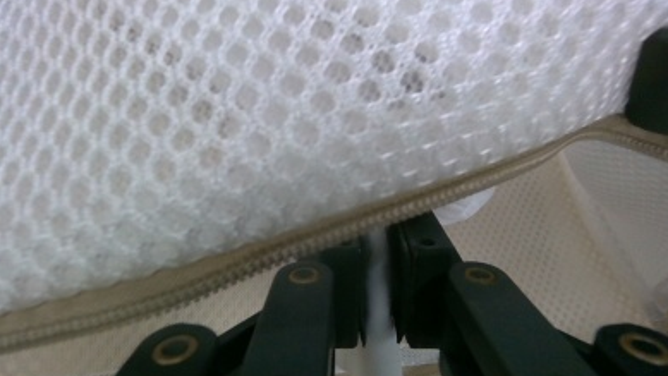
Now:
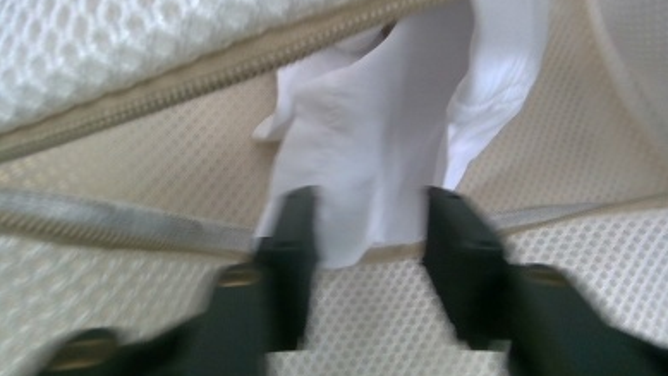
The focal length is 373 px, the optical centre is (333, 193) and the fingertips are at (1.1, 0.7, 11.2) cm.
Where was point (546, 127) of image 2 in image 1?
[511, 245]
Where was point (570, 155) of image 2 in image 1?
[534, 275]
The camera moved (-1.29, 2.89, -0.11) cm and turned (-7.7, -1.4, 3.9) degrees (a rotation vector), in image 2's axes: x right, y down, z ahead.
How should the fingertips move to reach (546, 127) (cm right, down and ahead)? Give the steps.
Match in image 1: (511, 245)
Lens distortion: small
With the camera's turn undone = (511, 245) rotated by (7.7, 1.4, -3.9) degrees = (522, 182)
Parallax in y = 182 - 127 = 55 px
Pixels from centre = 182 - 193 = -11 px
Depth = (focal length · move down - pixels from centre · move ahead) / parallax = (373 · 2.89 - (-11) · (-0.11)) / 55 = (1077.97 - 1.21) / 55 = 1076.76 / 55 = 19.6 cm
Right of the camera = (x - centre x) · depth / focal length = (546 - 333) · 19.6 / 373 = 11.2 cm
Down from the camera = (y - centre y) · depth / focal length = (127 - 193) · 19.6 / 373 = -3.5 cm
From the fingertips = (right, down, depth) - fingertips = (11.2, -3.5, 19.6) - (1.1, 0.7, 11.2) = (10.1, -4.2, 8.4) cm
Would closing now pinch that exact spot? no
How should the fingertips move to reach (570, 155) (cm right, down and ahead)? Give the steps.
Match in image 1: (534, 275)
Lens distortion: small
With the camera's turn undone = (534, 275) rotated by (7.7, 1.4, -3.9) degrees = (546, 210)
Parallax in y = 210 - 155 = 55 px
Pixels from centre = 210 - 193 = 17 px
Depth = (focal length · move down - pixels from centre · move ahead) / parallax = (373 · 2.89 - 17 · (-0.11)) / 55 = (1077.97 - (-1.87)) / 55 = 1079.84 / 55 = 19.6 cm
Right of the camera = (x - centre x) · depth / focal length = (570 - 333) · 19.6 / 373 = 12.5 cm
Down from the camera = (y - centre y) · depth / focal length = (155 - 193) · 19.6 / 373 = -2.0 cm
From the fingertips = (right, down, depth) - fingertips = (12.5, -2.0, 19.6) - (1.1, 0.7, 11.2) = (11.4, -2.7, 8.4) cm
Would closing now pinch that exact spot? no
